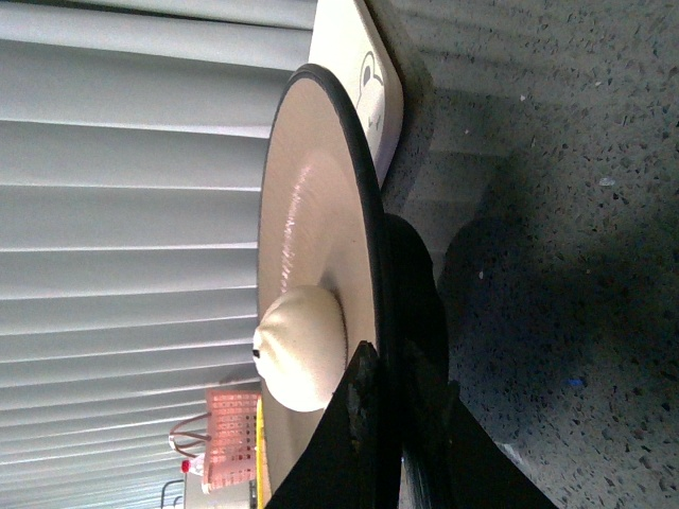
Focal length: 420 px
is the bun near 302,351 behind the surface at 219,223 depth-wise no
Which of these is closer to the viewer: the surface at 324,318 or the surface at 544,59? the surface at 544,59
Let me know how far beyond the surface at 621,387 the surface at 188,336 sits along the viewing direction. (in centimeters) 99.6 cm
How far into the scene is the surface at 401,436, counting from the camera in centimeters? 8.3 cm
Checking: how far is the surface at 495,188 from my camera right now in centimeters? 16.3 cm
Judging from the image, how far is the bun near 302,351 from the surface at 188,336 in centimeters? 101.4 cm
